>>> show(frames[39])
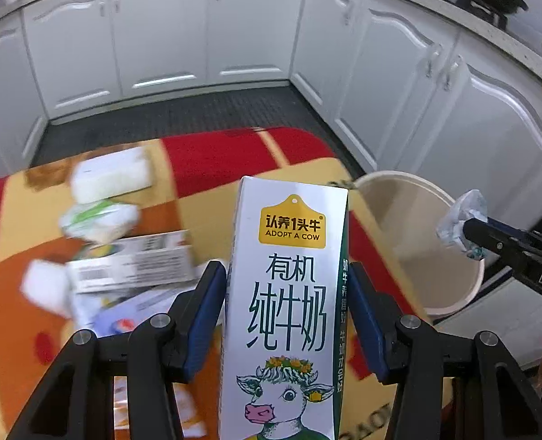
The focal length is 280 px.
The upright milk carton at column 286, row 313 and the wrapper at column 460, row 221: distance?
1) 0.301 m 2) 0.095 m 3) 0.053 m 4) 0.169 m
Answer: 4
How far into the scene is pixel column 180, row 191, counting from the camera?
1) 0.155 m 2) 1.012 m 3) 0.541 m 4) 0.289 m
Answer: 4
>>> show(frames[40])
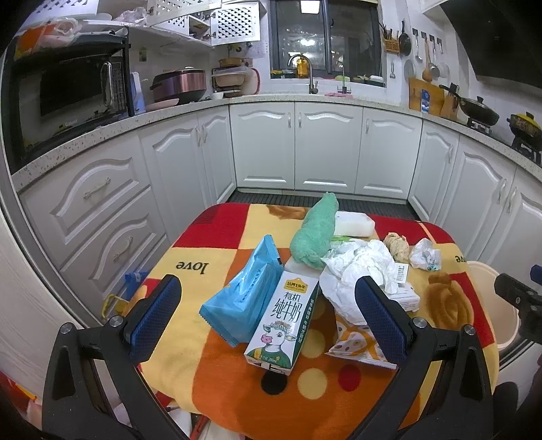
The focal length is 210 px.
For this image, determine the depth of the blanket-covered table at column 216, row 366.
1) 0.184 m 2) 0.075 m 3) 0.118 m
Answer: 1
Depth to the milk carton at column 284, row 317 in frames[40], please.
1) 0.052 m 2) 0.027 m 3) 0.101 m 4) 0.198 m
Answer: 4
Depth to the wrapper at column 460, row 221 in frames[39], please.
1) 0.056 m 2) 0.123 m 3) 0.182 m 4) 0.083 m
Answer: 3
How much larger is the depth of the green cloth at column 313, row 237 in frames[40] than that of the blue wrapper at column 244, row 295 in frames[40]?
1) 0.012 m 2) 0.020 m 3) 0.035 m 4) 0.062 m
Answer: 4
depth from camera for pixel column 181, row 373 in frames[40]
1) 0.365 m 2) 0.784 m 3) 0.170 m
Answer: 3
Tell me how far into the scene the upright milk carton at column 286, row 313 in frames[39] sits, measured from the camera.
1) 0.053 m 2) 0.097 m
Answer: 2
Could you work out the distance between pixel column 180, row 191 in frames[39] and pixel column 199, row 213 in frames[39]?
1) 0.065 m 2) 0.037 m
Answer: 2
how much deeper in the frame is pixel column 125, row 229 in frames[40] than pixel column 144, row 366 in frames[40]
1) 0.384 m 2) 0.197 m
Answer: 1
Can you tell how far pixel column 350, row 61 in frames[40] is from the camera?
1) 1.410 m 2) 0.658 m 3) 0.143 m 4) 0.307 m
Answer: 1
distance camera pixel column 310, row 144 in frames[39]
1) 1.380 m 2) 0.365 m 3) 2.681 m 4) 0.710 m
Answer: 2
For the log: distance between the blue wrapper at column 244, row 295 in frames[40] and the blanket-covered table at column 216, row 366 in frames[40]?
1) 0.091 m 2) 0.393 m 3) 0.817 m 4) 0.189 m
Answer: 1
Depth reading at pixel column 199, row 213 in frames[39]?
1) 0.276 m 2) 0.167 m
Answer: 1
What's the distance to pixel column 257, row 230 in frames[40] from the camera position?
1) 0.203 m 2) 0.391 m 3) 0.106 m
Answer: 2
